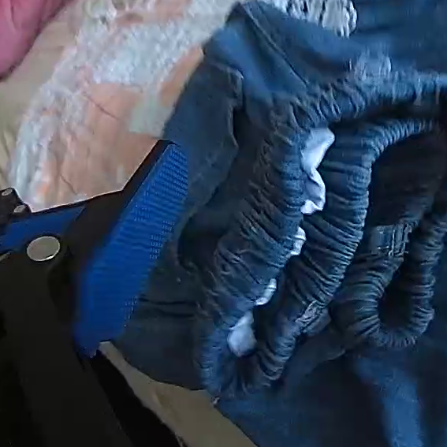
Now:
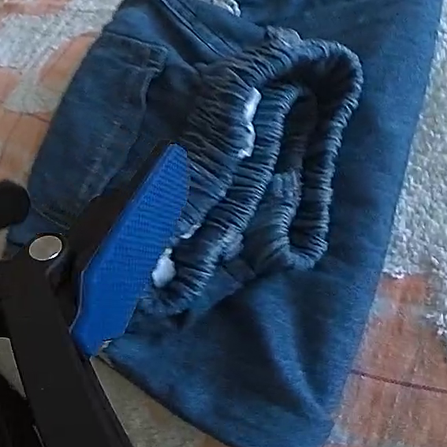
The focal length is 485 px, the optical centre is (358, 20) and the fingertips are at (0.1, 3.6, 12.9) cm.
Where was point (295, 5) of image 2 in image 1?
[420, 2]
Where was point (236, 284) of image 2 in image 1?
[334, 354]
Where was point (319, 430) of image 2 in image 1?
out of view
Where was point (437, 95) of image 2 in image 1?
out of view
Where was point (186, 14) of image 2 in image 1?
[276, 35]
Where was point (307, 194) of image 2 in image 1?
[417, 252]
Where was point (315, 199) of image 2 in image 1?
[424, 258]
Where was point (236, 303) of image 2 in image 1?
[350, 374]
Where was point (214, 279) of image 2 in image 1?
[303, 350]
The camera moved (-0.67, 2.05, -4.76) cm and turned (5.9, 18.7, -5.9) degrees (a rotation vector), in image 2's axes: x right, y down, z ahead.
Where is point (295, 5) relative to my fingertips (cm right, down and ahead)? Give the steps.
Same point in image 1: (420, 2)
Lens distortion: small
Corrected for the turn = (420, 2) rotated by (-5.9, -18.7, 5.9) degrees = (259, 51)
Parallax in y = 51 − 5 = 46 px
Pixels from centre = 51 − 20 = 31 px
Depth = (focal length × move down − pixels from centre × move ahead) / parallax = (485 × 2.05 − 31 × (-4.76)) / 46 = (994.25 − (-147.56)) / 46 = 1141.81 / 46 = 24.8 cm
Right of the camera = (x − centre x) × depth / focal length = (295 − 358) × 24.8 / 485 = -3.2 cm
Down from the camera = (y − centre y) × depth / focal length = (5 − 20) × 24.8 / 485 = -0.8 cm
Offset = (right, down, depth) − fingertips = (-3.2, -0.8, 24.8) − (0.1, 3.6, 12.9) = (-3.3, -4.4, 11.9) cm
Is that point where the fingertips would close? no
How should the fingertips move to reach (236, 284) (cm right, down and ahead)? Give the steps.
Same point in image 1: (334, 354)
Lens distortion: too large to triangulate
Depth ≈ 16.5 cm
Right of the camera ≈ -4.8 cm
Down from the camera ≈ 10.3 cm
Offset = (right, down, depth) − fingertips = (-4.8, 10.3, 16.5) − (0.1, 3.6, 12.9) = (-4.9, 6.7, 3.6) cm
Is that point where the fingertips would close? no
